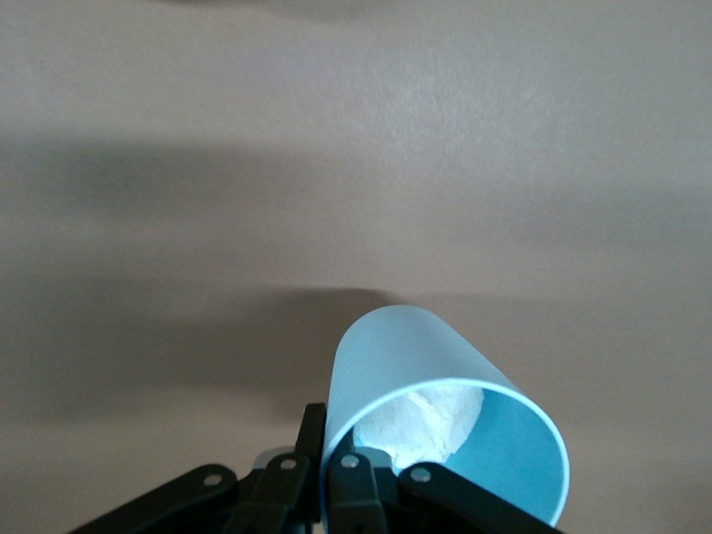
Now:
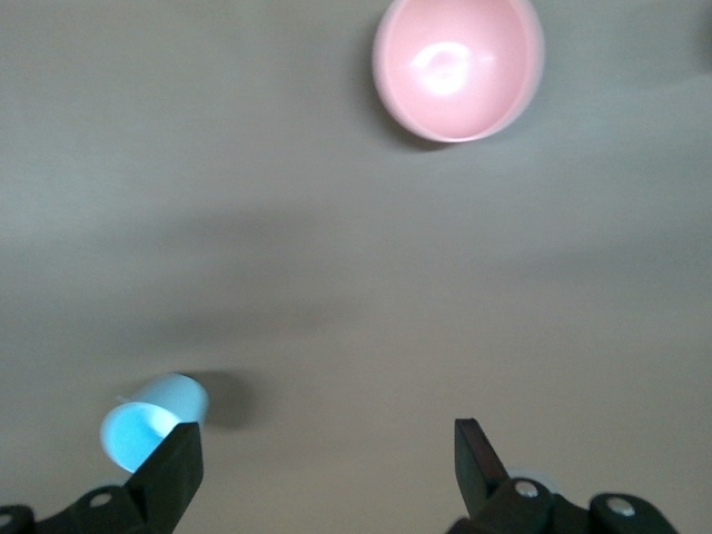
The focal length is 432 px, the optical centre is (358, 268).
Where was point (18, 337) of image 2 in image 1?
out of view
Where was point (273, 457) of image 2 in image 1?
out of view
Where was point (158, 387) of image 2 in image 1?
out of view
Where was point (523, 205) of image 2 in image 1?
[352, 183]
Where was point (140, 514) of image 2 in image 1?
on the gripper
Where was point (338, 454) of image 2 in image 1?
out of view
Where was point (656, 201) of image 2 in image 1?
[610, 235]
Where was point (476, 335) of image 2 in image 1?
[222, 427]
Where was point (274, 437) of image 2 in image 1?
out of view
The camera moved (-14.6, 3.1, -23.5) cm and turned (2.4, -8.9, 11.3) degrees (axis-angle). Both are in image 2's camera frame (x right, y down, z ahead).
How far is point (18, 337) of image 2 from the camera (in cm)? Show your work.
In image 1: out of view, so can't triangulate
Depth ≈ 45.6 cm
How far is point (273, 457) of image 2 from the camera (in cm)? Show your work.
In image 1: out of view, so can't triangulate
Depth ≈ 49.7 cm
